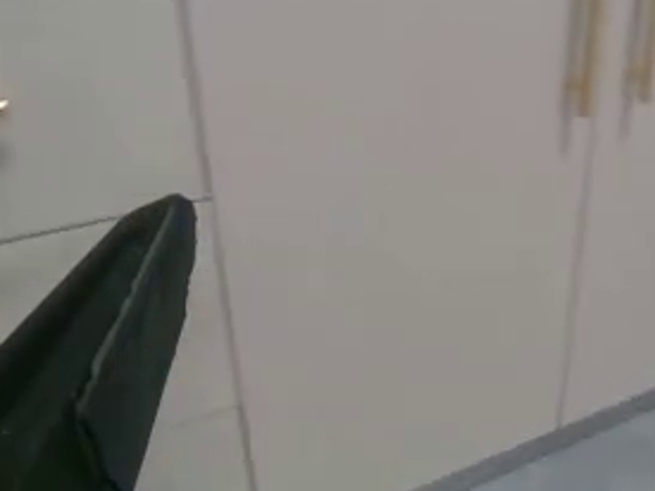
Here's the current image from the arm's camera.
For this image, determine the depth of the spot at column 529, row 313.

92.3 centimetres

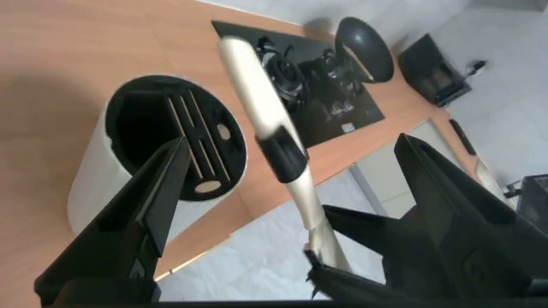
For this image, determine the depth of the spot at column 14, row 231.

30.2 centimetres

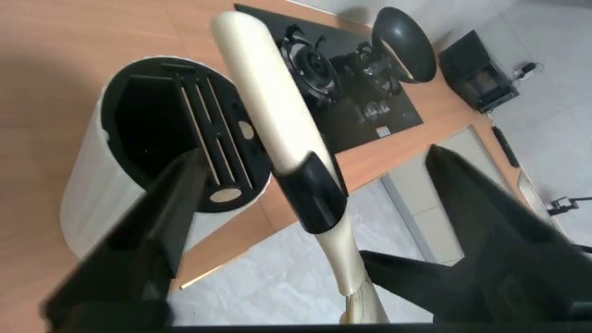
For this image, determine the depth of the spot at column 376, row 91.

108.4 centimetres

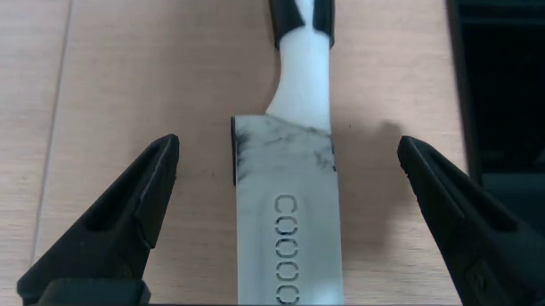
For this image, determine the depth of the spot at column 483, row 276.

7.6 centimetres

